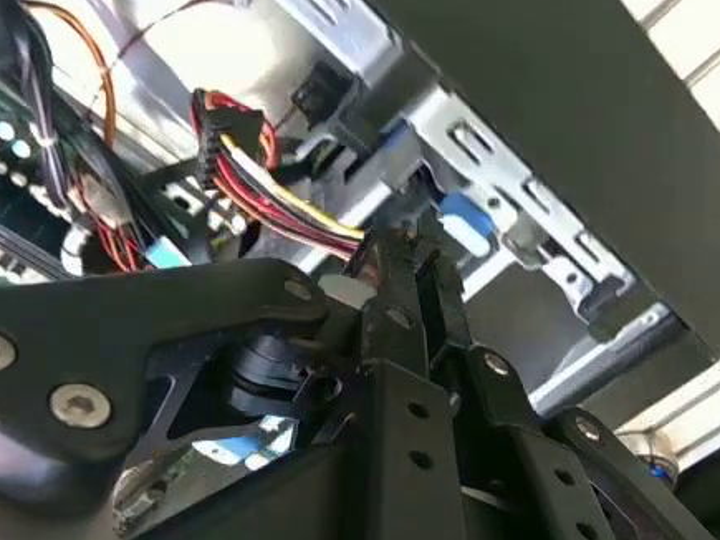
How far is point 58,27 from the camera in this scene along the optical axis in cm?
29.2

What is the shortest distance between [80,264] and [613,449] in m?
0.228

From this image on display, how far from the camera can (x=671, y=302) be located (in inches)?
7.01

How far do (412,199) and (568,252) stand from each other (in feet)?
0.153

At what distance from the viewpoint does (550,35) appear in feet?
0.461

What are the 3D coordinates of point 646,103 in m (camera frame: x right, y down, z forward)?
(0.064, -0.037, 0.149)

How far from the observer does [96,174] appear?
0.884 feet

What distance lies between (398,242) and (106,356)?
0.281 ft

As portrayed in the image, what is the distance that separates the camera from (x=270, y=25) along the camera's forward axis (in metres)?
0.301

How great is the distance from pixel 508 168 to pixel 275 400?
8.5 centimetres

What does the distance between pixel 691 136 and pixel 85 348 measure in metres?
0.139

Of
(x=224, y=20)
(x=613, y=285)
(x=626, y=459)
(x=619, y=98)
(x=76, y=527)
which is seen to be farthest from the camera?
(x=224, y=20)

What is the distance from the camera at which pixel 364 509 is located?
2.72 inches

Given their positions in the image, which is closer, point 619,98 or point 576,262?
point 619,98

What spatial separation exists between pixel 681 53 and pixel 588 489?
0.297m

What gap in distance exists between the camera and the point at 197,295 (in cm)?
9.7

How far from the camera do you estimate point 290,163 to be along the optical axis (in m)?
0.233

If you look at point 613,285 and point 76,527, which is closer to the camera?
point 76,527

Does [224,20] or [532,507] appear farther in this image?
[224,20]

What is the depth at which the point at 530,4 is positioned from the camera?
0.450ft

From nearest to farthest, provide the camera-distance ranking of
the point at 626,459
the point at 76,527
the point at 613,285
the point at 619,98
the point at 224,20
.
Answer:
the point at 76,527
the point at 626,459
the point at 619,98
the point at 613,285
the point at 224,20

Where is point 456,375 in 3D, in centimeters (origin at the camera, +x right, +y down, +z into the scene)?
(1.8, 2.0, 12.6)

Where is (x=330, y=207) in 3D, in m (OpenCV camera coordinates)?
(-0.009, -0.019, 0.205)
